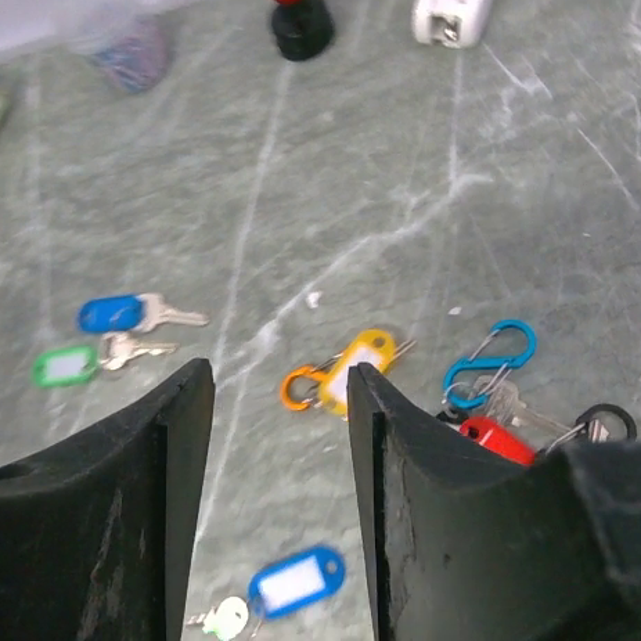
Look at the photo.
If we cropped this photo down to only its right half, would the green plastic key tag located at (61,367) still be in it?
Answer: no
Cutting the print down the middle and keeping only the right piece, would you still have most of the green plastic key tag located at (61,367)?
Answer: no
